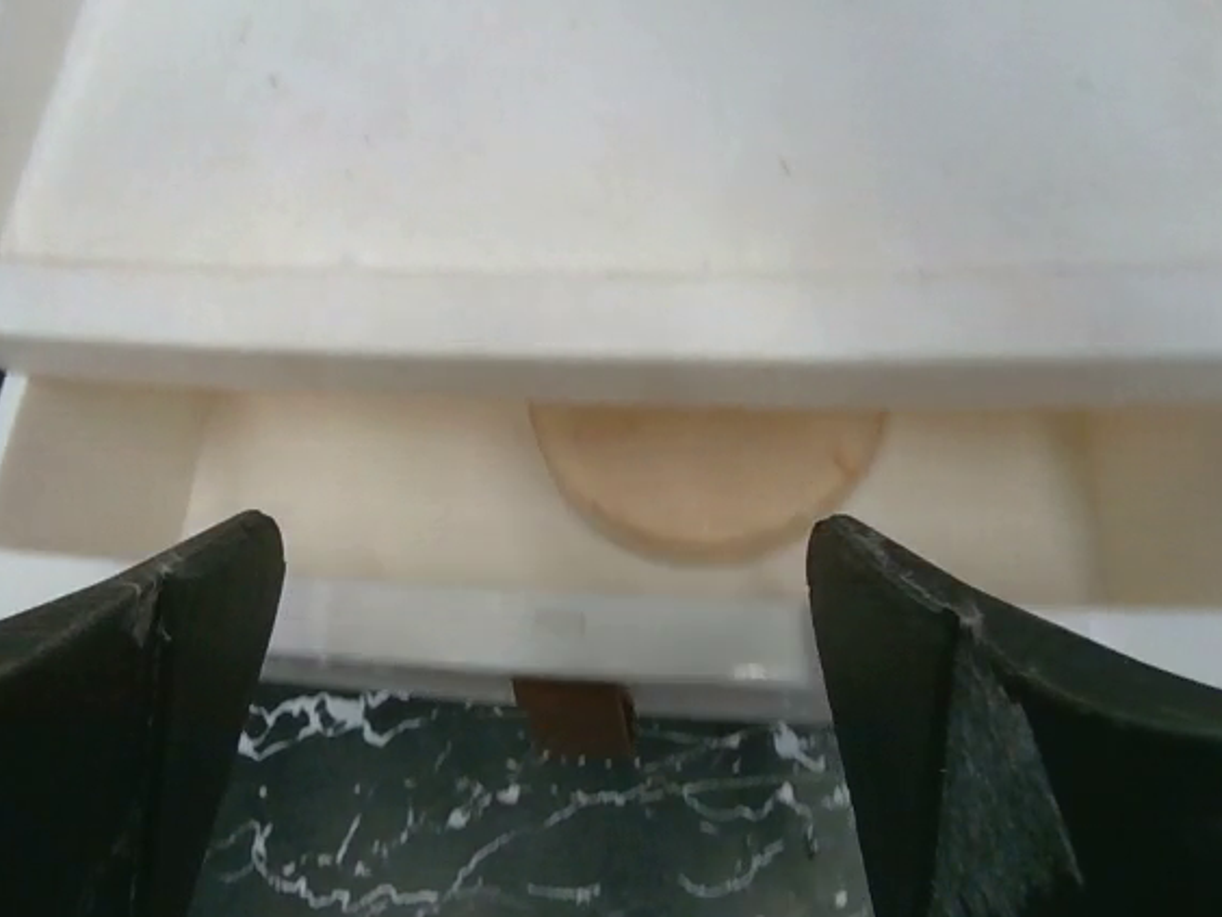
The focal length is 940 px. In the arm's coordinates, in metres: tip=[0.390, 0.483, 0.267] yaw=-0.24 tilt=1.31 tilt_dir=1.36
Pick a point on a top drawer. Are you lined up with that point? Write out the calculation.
Top drawer: at (1077, 521)
Spot straight below the gripper: (645, 724)
Offset right in the image ≈ 0.113 m
Offset up in the image ≈ 0.022 m
Image right, in the arm's axes = (cos(yaw), sin(yaw)) = (cos(-0.24), sin(-0.24)) = (0.971, -0.238)
Image up, in the arm's axes = (-sin(yaw), cos(yaw)) = (0.238, 0.971)
Move = offset right × image right + offset up × image up = 0.113 × (0.971, -0.238) + 0.022 × (0.238, 0.971) = (0.115, -0.006) m
New position = tip + move = (0.390, 0.483) + (0.115, -0.006) = (0.505, 0.477) m
Distance to move = √(0.115² + (-0.006)²) = 0.115 m
Lined up (within 0.02 m)? 0.115 ≥ 0.02, so no
